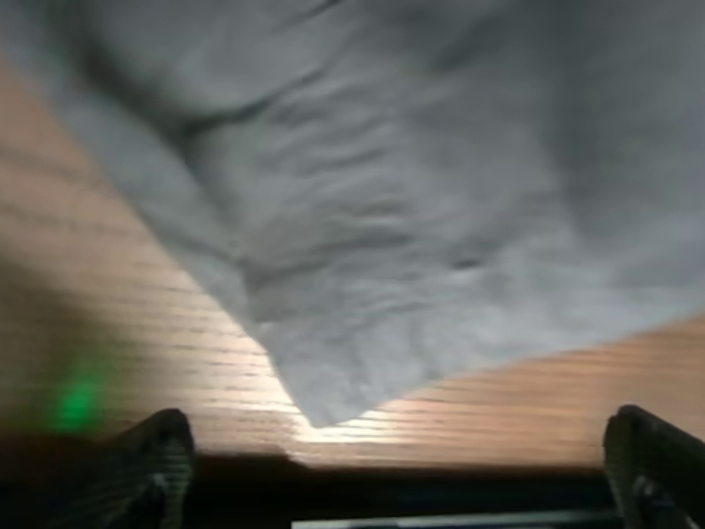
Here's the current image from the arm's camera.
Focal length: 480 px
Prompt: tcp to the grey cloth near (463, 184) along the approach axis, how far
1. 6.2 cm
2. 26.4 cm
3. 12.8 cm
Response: 1

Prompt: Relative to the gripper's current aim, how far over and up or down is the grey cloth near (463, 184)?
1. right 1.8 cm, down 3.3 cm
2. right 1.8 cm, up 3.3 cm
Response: 2

